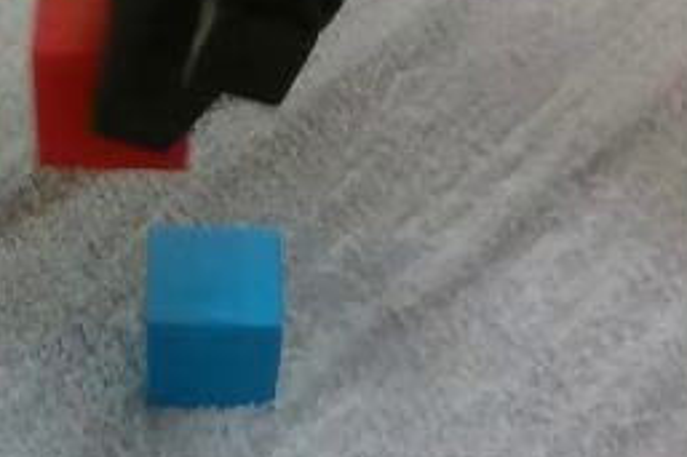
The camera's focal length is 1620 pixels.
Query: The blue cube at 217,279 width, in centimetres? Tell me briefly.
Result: The estimated width of the blue cube at 217,279 is 3.7 centimeters.
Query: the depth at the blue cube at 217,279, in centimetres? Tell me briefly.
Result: The camera sees the blue cube at 217,279 at a depth of 45.3 centimeters.
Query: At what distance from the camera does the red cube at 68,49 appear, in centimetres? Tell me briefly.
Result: In camera coordinates, the red cube at 68,49 has a depth of 39.2 centimeters.
